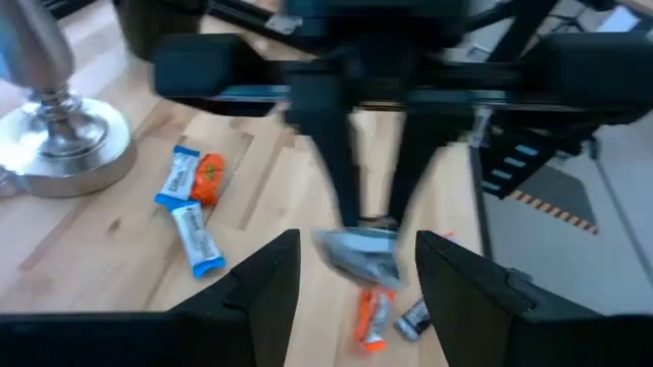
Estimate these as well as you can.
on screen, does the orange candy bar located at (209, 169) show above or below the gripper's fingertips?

above

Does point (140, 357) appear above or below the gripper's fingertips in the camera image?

below

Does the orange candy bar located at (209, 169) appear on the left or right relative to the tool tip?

left

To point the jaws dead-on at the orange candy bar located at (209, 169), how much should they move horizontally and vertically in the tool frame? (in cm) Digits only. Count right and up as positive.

(-15.8, -6.3)

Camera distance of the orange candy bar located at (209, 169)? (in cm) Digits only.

40.5

